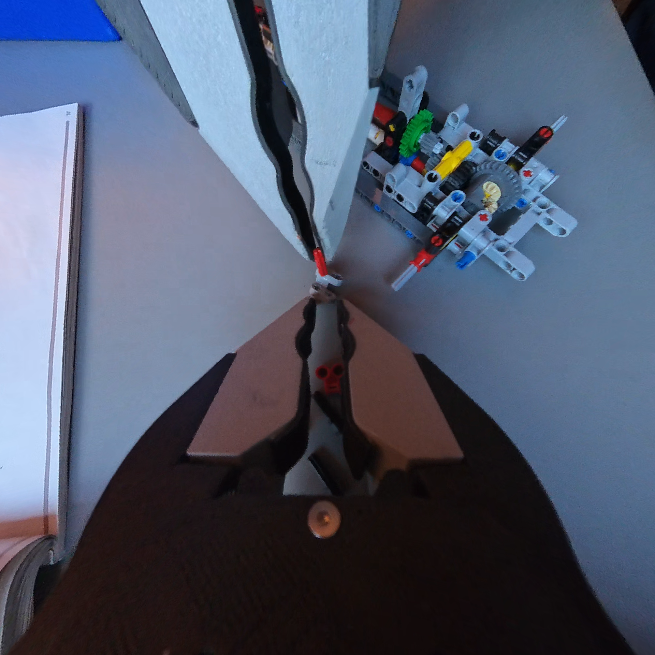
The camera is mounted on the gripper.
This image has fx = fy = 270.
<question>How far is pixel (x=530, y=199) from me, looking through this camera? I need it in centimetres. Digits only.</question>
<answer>14.5</answer>
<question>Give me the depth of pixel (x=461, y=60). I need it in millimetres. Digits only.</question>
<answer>182</answer>
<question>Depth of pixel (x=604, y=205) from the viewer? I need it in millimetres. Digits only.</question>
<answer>159</answer>
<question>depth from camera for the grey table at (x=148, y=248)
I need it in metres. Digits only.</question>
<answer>0.167</answer>
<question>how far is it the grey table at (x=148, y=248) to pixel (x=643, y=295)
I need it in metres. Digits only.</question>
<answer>0.281</answer>
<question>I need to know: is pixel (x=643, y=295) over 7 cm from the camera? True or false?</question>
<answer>true</answer>
